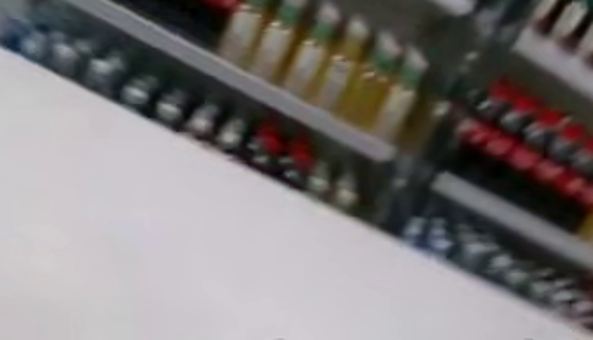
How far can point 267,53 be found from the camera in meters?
1.263

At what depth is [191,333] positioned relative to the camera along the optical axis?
0.338 meters

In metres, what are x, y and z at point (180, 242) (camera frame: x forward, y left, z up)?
(0.419, 0.079, -0.051)

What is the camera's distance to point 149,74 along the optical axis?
142.8 cm

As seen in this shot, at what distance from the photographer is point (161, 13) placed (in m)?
1.252

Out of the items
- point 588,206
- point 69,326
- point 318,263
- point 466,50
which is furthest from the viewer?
point 588,206

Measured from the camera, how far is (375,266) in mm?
516

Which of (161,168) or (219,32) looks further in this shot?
(219,32)

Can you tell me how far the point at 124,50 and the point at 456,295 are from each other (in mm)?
1124

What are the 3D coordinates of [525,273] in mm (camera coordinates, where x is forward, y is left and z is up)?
(1474, -613, -278)

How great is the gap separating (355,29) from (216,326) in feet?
3.313

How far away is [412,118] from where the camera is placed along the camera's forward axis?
1286mm

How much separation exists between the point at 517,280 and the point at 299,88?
722 mm

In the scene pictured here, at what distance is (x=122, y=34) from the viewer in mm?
1494

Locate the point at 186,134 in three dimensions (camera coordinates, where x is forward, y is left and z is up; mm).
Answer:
(1321, 235, 75)

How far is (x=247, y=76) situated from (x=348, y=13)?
40.7 cm

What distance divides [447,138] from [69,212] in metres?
0.934

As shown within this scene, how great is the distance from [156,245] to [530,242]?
145.9 cm

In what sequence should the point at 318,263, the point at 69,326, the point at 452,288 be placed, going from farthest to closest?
1. the point at 452,288
2. the point at 318,263
3. the point at 69,326

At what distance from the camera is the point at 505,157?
1.329m

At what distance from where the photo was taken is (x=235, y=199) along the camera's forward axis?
0.512 meters

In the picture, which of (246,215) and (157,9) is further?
(157,9)

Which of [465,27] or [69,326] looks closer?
[69,326]
